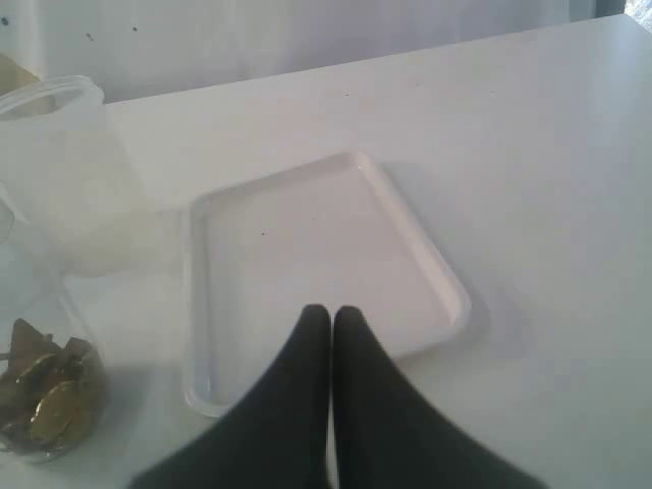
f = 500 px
### Which one is closer up, the spot at (480, 439) or the spot at (405, 344)?
spot at (480, 439)

### Along the viewing direction, how far away is the spot at (86, 196) (meters)? Just the number.
0.378

### camera to the spot at (553, 375) distance pls
Measure in meters. Just the number.
0.295

### What depth would a depth sensor at the camera report for the spot at (397, 404) (meters)? Just the number.
0.076

### I'd like the distance from the camera to the spot at (495, 241). Measure in meters. Just the number.
0.384

